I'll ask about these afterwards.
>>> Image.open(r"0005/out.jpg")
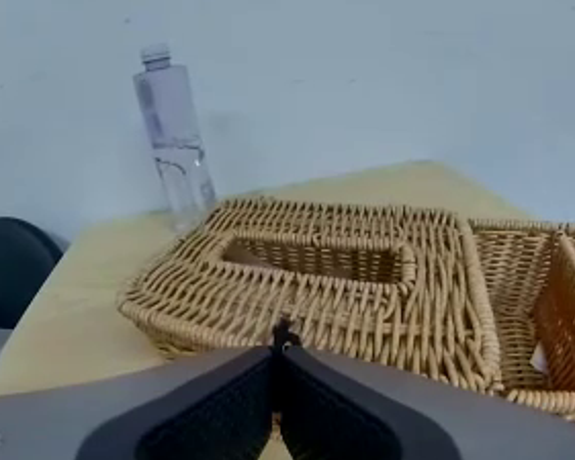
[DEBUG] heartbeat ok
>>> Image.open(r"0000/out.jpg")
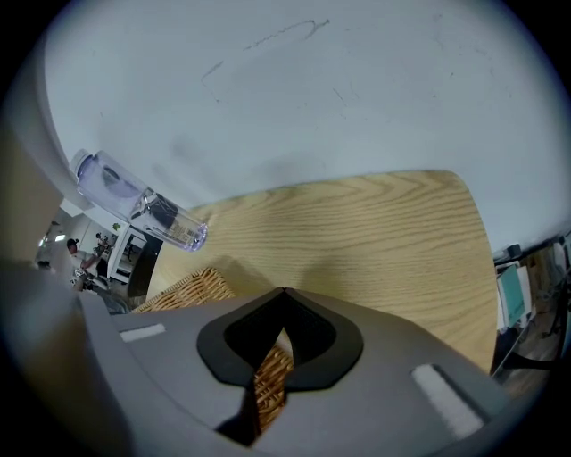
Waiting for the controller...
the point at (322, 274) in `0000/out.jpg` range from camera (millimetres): 118
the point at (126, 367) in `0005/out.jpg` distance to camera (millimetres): 230
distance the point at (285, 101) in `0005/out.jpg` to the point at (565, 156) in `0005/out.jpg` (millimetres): 675
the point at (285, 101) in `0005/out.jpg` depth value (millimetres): 419
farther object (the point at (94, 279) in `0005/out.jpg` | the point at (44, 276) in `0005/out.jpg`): point at (44, 276) in `0005/out.jpg`
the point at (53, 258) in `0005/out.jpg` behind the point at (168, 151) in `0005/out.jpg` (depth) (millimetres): 64
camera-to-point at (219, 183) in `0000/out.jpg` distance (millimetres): 200
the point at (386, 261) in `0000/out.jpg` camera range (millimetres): 100
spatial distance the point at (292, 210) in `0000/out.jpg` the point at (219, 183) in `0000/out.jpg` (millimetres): 129
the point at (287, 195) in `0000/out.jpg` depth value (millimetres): 179
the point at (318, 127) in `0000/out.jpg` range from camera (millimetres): 106
